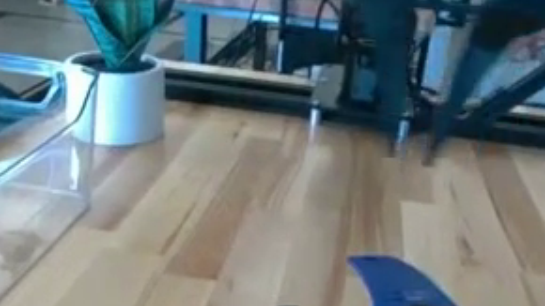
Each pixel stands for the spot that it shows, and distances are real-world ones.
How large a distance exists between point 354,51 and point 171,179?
295 mm

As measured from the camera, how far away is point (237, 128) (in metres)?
0.706

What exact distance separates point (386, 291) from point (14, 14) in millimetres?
4603

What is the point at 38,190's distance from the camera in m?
0.521

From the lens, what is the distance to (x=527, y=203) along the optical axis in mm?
578

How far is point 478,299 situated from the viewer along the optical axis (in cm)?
41.6

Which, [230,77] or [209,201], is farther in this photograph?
[230,77]

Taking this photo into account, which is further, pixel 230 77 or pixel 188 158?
pixel 230 77

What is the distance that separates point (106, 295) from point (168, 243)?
7.8 cm

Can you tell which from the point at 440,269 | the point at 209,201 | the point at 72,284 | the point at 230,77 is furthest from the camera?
the point at 230,77

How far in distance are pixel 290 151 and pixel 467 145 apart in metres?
0.223

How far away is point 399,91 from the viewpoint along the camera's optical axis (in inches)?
10.37

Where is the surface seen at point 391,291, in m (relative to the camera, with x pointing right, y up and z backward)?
(0.060, -0.069, -0.296)

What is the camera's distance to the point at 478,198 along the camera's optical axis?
0.579m

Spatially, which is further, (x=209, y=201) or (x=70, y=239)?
(x=209, y=201)

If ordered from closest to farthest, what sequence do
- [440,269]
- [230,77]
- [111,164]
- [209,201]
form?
[440,269] < [209,201] < [111,164] < [230,77]

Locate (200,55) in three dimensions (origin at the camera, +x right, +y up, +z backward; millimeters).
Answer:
(-217, 291, -1915)

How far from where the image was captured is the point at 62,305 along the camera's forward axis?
1.242 ft

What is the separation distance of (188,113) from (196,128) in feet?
0.172

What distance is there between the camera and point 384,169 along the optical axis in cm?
62.6

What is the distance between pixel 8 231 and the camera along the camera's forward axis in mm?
456

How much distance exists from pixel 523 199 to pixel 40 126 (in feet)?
1.632

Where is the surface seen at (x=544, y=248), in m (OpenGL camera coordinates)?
(0.228, -0.080, -0.494)
